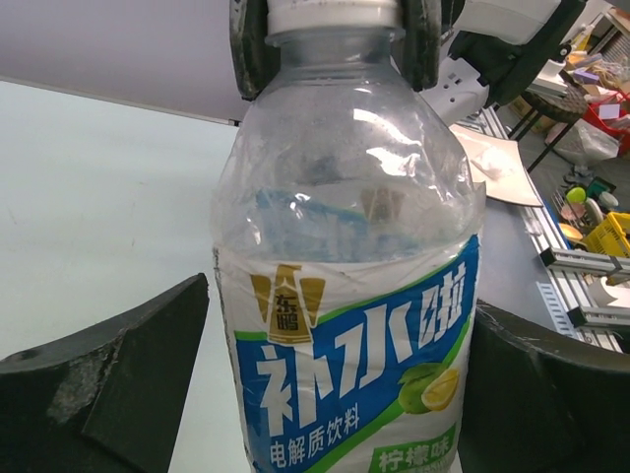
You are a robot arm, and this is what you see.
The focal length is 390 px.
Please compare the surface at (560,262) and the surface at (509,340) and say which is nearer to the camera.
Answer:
surface at (509,340)
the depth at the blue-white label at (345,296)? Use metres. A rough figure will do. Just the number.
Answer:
0.08
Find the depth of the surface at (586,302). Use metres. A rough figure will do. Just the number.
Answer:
0.70
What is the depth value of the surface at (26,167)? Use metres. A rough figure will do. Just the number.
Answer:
0.52
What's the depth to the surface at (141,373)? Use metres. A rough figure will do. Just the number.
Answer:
0.09
